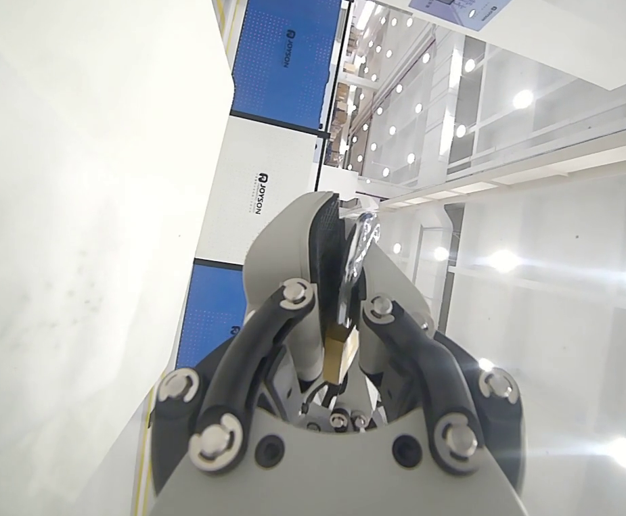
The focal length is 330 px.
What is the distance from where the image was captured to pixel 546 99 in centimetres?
582.1

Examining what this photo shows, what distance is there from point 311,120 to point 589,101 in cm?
560.9

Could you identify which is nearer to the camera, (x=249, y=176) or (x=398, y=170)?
(x=249, y=176)

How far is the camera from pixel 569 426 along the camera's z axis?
615.8 cm

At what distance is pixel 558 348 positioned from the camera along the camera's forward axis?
6.36 m

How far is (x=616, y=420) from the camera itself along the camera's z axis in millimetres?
5369

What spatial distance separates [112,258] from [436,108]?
33.746 feet

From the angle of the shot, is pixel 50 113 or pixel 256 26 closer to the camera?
pixel 50 113

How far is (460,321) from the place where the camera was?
8870 millimetres

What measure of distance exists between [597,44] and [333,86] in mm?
2846

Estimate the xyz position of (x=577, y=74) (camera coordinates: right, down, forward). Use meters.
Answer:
(3.192, -2.202, 3.304)

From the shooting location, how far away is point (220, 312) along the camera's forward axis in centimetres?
321.9

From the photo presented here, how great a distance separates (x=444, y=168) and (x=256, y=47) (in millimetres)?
7241

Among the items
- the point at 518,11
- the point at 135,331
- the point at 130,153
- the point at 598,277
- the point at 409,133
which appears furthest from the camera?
the point at 409,133

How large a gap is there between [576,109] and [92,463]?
25.325 feet

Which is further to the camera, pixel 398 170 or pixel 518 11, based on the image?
pixel 398 170

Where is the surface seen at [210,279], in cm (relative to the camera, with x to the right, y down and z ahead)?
(-96.4, 20.0, 317.0)

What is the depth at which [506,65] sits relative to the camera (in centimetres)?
679.8

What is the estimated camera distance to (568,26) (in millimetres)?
2651

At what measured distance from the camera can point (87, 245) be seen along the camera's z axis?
0.26 metres

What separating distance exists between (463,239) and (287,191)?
722.6 centimetres

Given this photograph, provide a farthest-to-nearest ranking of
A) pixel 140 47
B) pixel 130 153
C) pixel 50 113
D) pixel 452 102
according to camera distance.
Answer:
1. pixel 452 102
2. pixel 130 153
3. pixel 140 47
4. pixel 50 113

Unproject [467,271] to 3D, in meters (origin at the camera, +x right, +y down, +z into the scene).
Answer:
(4.285, 0.395, 8.629)
